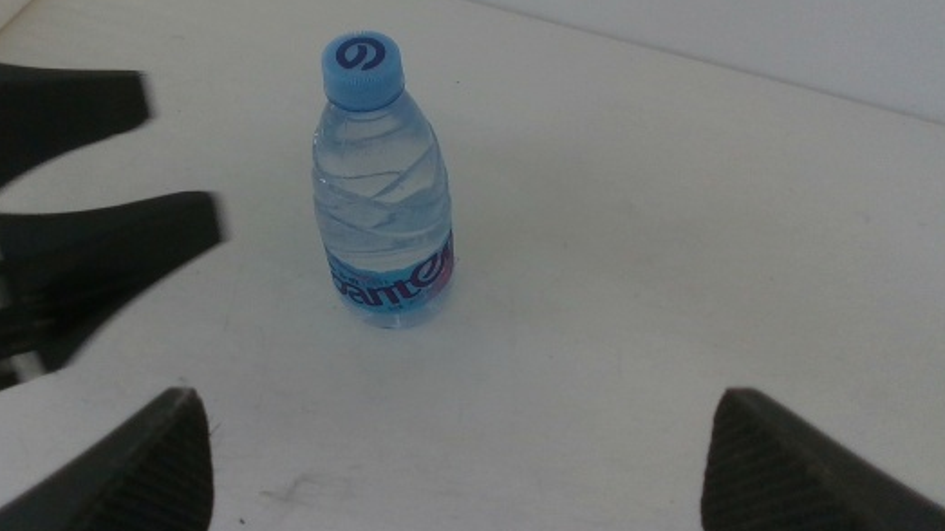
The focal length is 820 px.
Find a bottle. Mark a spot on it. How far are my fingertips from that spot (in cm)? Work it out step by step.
Where the fingertips would meet: at (459, 448), depth ≈ 11.9 cm
Bottle: at (380, 168), depth ≈ 33.5 cm
Ahead = object depth − fingertip depth = 33.5 − 11.9 = 21.6 cm
Right of the fingertips ≈ -2.0 cm
Down from the fingertips ≈ -5.7 cm
Straight-line distance = √(ahead² + right² + down²) = √(21.6² + (-2.0)² + (-5.7)²) = 22.4 cm
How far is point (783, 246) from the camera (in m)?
0.465
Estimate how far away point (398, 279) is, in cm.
39.1
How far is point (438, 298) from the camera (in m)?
0.445
